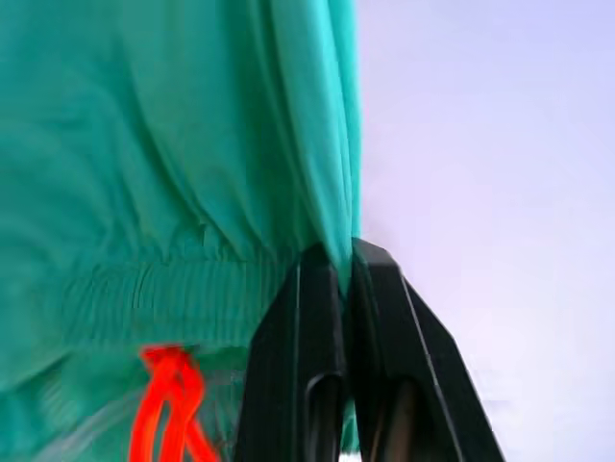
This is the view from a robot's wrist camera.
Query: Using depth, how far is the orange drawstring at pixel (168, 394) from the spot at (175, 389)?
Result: 0.002 m
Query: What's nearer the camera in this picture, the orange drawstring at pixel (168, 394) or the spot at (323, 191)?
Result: the spot at (323, 191)
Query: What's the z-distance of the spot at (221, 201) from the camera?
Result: 0.099 m
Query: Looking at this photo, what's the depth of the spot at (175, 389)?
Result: 0.105 m
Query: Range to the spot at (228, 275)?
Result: 0.099 m
